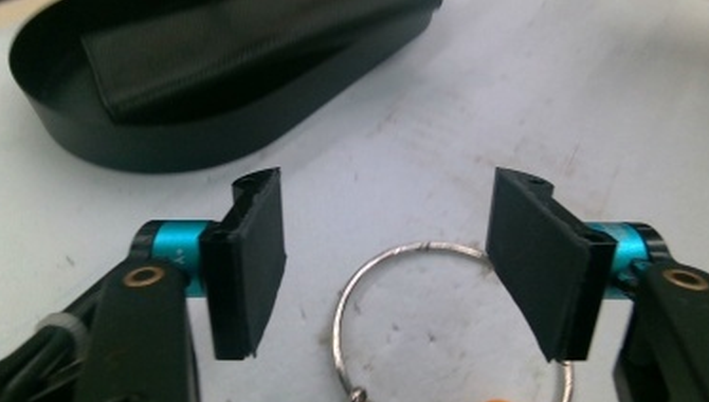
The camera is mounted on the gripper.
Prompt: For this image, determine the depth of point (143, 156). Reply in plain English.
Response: 184 millimeters from the camera.

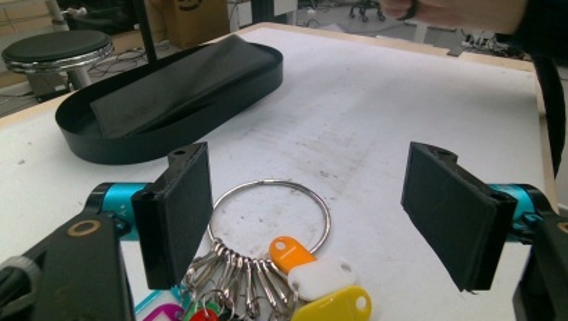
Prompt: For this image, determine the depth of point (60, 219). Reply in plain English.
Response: 225 millimeters from the camera.

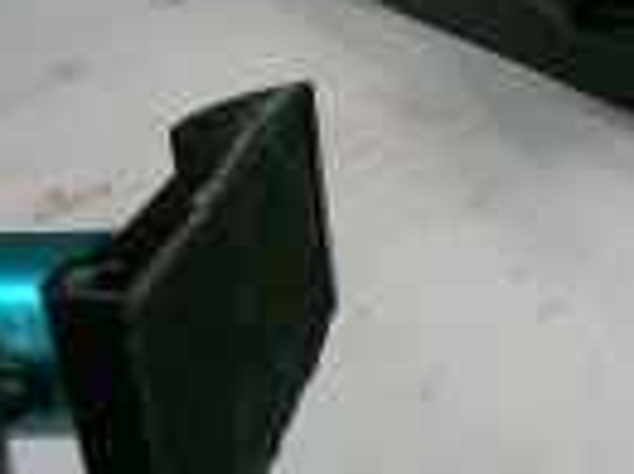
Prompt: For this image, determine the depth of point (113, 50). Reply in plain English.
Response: 383 millimeters from the camera.

